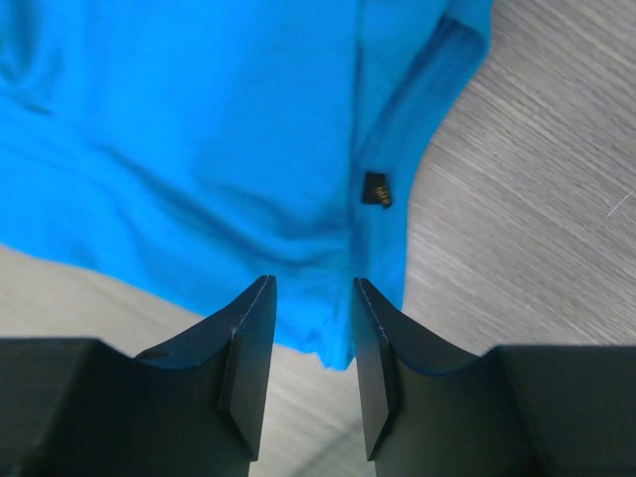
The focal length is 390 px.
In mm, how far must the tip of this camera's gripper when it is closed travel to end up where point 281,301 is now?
83

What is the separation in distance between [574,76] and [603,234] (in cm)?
8.0

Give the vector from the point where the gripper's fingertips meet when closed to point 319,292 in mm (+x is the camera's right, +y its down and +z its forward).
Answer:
(3, 13, 74)

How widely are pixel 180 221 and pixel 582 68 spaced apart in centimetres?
21.1

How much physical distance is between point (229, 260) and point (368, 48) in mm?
133

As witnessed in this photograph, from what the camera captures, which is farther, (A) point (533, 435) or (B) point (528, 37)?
(B) point (528, 37)

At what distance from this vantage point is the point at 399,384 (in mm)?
61

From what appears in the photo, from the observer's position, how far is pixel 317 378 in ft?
0.833

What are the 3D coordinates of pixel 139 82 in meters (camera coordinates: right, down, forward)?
(-0.091, -0.078, 0.195)

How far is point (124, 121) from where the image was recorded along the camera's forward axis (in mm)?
204

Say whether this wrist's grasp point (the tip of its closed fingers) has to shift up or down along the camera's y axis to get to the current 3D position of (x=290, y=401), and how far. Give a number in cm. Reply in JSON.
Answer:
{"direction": "down", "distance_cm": 9.4}

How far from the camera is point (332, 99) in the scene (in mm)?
185

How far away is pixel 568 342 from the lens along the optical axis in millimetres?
220

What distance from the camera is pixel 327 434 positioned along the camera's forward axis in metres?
0.271

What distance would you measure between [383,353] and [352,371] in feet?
0.592

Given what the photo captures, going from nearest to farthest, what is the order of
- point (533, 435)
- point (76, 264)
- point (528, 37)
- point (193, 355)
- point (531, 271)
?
point (533, 435), point (193, 355), point (528, 37), point (531, 271), point (76, 264)

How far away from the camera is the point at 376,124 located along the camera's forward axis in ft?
0.621

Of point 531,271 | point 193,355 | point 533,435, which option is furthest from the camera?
point 531,271

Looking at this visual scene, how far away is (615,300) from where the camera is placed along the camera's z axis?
207 millimetres

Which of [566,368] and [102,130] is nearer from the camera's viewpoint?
[566,368]

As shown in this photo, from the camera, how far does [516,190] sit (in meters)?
0.193

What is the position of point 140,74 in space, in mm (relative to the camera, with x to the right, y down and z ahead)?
(-90, -82, 193)

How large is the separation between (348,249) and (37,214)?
7.48 inches

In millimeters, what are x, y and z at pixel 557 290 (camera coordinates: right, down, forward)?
(129, 29, 209)

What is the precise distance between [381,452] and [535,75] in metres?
0.171

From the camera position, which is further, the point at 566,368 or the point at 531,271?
the point at 531,271

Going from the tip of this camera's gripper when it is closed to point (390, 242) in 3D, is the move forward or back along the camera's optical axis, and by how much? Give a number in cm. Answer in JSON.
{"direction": "forward", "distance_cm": 5.8}
